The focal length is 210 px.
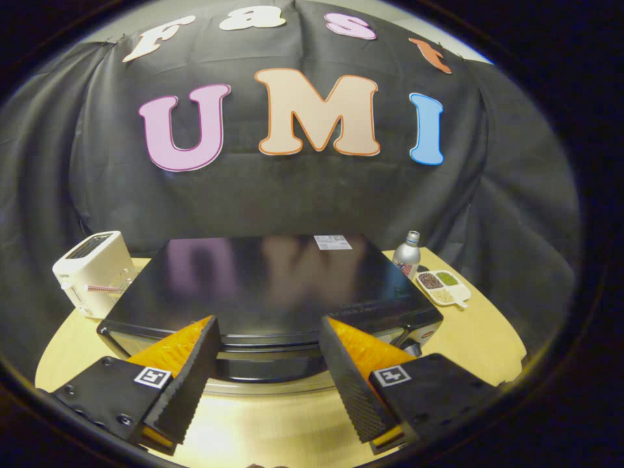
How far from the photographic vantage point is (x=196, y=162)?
0.504m

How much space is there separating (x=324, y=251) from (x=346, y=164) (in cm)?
41.3

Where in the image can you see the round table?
[478,338]

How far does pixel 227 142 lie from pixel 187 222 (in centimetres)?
30.9

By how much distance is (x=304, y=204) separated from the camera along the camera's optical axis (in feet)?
2.055

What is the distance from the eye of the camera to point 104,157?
0.398 m

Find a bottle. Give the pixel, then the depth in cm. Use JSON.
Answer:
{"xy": [406, 253], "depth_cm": 43.4}

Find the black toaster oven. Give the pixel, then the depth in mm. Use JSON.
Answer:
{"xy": [270, 286], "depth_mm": 201}

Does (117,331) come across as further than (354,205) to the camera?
No

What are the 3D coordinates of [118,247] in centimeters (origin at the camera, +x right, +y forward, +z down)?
(-43.8, 33.8, 3.2)

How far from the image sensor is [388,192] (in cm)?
65.7

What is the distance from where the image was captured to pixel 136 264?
0.524 m

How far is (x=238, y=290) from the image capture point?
0.188 metres

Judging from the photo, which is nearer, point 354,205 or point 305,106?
point 305,106

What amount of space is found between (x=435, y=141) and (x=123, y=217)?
1.127 m

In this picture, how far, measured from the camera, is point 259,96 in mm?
443

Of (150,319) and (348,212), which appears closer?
(150,319)

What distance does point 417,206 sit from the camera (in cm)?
70.5

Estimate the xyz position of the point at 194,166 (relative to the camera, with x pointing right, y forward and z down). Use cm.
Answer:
(-32.1, 50.8, -22.5)

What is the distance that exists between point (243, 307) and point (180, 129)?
22.86 inches

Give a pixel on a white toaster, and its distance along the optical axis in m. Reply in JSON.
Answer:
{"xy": [93, 273], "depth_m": 0.234}
